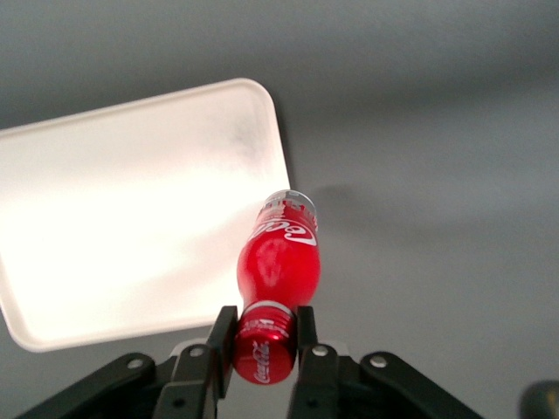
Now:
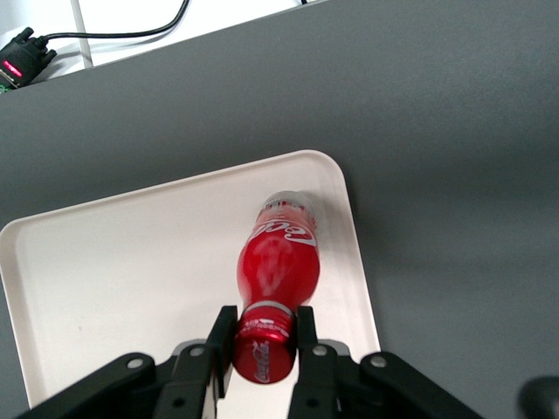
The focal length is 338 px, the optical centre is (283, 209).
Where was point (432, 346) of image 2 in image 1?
[343, 244]
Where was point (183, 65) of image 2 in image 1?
out of view
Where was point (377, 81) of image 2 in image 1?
[305, 18]
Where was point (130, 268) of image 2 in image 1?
[87, 184]
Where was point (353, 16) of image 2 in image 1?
out of view
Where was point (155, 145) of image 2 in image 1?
[104, 70]
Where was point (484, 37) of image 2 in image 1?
out of view
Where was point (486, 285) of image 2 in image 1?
[386, 195]
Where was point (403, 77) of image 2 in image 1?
[326, 16]
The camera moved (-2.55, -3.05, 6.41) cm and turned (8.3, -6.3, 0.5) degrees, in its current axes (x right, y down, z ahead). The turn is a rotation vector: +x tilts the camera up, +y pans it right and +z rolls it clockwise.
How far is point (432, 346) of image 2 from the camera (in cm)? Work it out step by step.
Match in image 1: (343, 244)
Lens distortion: small
Corrected for the turn = (343, 244) rotated by (-8.3, 6.3, -0.5) degrees = (385, 296)
Disparity in y = 296 - 346 = -50 px
Pixels from centre = 296 - 209 = 87 px
Depth = (focal length * move down - pixels from centre * move ahead) / disparity = (338 * (-3.05) - 87 * 6.41) / (-50) = (-1030.9 - 557.67) / (-50) = -1588.57 / (-50) = 31.8 cm
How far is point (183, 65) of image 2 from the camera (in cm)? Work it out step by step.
Match in image 1: out of view, so can't triangulate
Depth: about 33.1 cm
